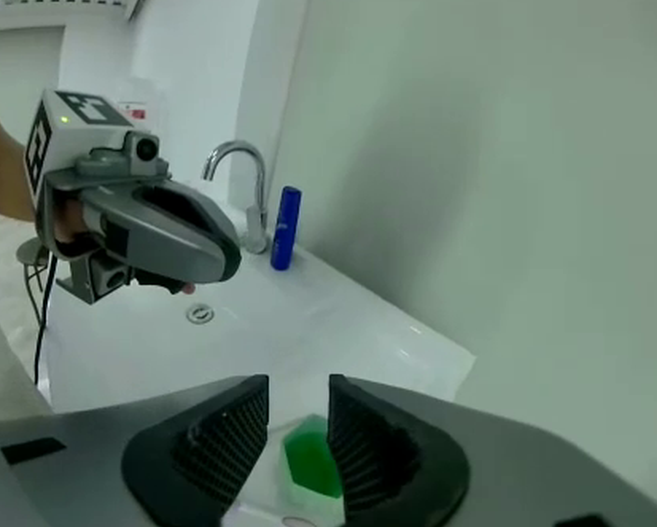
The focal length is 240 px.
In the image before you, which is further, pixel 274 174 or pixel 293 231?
pixel 274 174

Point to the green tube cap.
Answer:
[311,464]

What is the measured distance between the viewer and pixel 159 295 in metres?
0.53

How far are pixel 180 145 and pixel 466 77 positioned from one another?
115.5 centimetres

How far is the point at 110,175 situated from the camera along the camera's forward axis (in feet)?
0.42

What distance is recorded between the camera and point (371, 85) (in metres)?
0.51

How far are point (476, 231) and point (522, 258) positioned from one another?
10.4 cm

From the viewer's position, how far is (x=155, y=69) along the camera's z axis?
1.17 m

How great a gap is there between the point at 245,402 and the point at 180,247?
0.289 feet

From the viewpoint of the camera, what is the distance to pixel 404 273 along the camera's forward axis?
56.9 cm

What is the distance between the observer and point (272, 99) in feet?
2.15

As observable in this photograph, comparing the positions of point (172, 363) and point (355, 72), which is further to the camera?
point (355, 72)

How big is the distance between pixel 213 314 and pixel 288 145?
56.0 centimetres

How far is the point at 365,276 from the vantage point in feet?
2.09

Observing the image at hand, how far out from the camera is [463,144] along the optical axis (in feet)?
1.40

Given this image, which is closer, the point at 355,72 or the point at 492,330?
the point at 492,330

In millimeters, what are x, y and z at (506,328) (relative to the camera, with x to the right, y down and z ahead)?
(372, 135, 442)

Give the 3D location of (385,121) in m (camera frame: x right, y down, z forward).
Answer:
(0.141, -0.330, 0.513)
